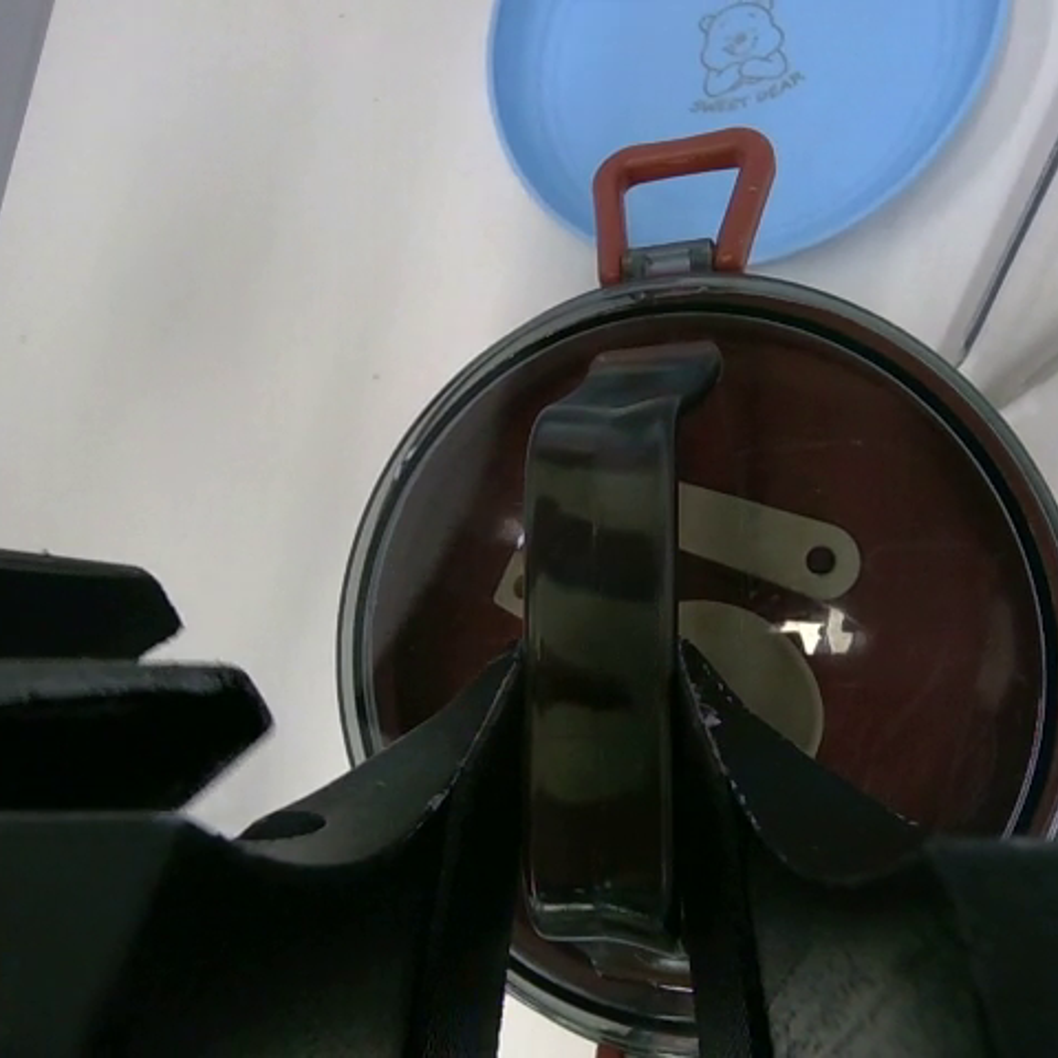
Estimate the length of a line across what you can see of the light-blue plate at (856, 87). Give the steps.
True size: about 17.7 cm
Edge pixels: (499, 130), (955, 130)
Apparent size = 955 - 499 = 456 px
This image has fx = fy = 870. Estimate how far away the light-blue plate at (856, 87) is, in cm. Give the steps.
Distance = focal length * true size / apparent size = 870 * 17.7 / 456 = 33.8 cm
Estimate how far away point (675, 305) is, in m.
0.16
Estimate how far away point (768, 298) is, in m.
0.16
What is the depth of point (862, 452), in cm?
15.9
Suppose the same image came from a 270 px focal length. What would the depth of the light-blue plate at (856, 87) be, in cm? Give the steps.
Distance = focal length * true size / apparent size = 270 * 17.7 / 456 = 10.5 cm
